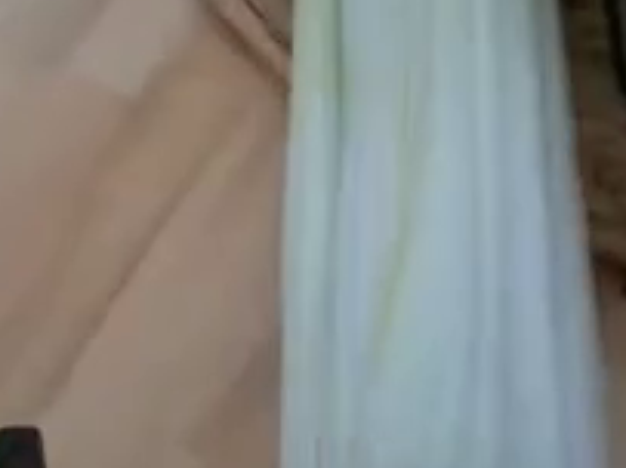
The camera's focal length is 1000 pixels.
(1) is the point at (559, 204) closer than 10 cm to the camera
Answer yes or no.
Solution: no
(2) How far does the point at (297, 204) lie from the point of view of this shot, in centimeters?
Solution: about 18.1 cm
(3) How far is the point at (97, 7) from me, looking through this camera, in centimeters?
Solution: about 26.2 cm
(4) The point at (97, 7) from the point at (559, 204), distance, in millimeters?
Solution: about 144 mm
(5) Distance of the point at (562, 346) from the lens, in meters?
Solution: about 0.158 m
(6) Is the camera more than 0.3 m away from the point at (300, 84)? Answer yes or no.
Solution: no
